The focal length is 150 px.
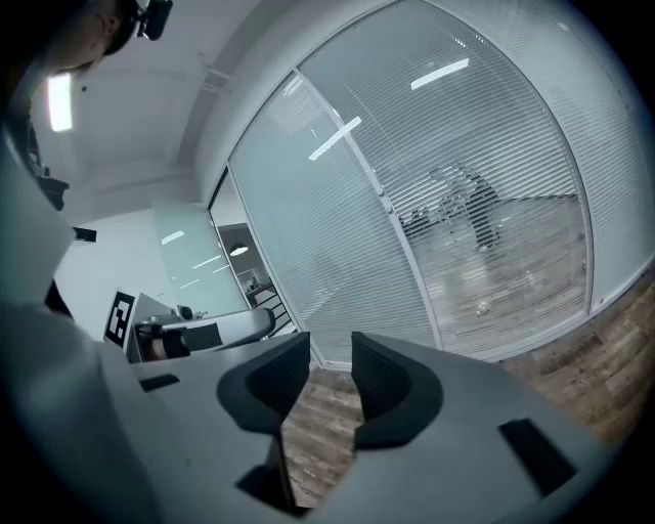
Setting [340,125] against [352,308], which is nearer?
[340,125]

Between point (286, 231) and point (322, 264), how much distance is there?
1.470 feet

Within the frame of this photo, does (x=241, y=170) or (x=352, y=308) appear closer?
(x=352, y=308)

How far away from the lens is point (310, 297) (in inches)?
53.71

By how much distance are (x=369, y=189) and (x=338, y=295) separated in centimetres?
79.3

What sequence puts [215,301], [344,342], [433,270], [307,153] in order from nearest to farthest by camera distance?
[433,270]
[307,153]
[344,342]
[215,301]

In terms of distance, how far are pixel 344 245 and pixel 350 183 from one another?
0.407 m

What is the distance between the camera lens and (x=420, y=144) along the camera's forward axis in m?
0.651

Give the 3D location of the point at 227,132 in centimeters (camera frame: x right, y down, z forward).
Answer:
(-128.1, -162.1, 142.6)

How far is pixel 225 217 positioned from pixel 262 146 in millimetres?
2114

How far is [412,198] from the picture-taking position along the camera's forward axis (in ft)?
2.483

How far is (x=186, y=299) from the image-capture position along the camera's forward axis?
5.245 ft

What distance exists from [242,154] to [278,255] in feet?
4.009

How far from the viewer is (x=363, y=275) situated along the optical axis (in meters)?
1.040

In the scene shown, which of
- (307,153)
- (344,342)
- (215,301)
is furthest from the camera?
(215,301)

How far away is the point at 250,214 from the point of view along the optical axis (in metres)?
1.534

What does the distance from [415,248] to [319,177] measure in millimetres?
781

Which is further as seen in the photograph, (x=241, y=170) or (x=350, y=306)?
(x=241, y=170)

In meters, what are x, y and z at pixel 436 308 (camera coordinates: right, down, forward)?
(0.667, 0.302, 0.818)

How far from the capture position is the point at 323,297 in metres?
1.278

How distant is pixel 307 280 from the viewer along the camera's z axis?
1330mm

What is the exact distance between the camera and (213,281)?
77.14 inches

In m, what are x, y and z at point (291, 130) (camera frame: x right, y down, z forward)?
(-0.299, -1.042, 1.015)
